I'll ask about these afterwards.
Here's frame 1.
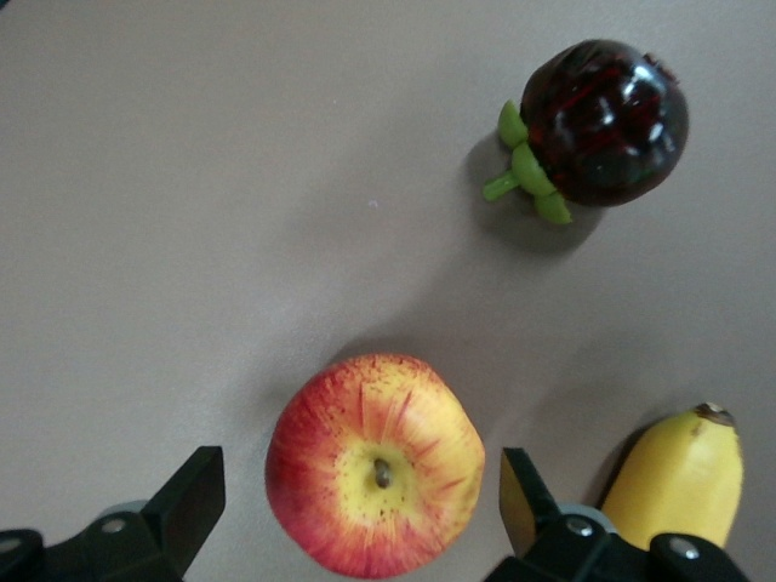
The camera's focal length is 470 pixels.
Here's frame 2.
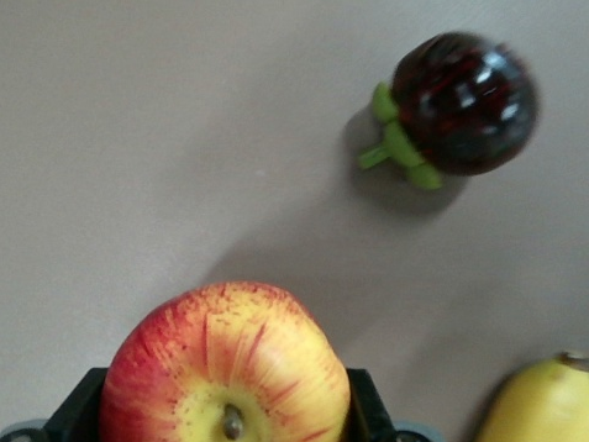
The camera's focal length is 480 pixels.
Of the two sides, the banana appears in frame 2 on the right.
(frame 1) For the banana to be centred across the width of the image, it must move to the left.
